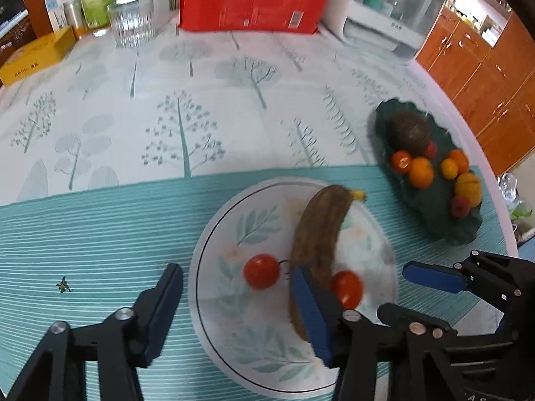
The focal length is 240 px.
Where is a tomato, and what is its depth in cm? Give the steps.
Location: (262, 270)
Edge pixels: (247, 282), (276, 259)
Size in pixels = √((276 − 247)² + (282 − 259)²) = 37 px
Actual size ≈ 2.8 cm
Distance = focal length × actual size ÷ size in pixels = 240 × 2.8 ÷ 37 = 18.2 cm
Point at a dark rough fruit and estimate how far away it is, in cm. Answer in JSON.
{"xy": [407, 130], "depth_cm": 21.5}
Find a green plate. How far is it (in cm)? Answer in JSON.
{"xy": [431, 201], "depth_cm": 22.9}
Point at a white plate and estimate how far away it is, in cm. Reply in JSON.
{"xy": [243, 327], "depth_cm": 16.9}
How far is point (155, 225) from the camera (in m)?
0.20
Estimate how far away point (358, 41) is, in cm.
38.4
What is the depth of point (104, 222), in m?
0.19
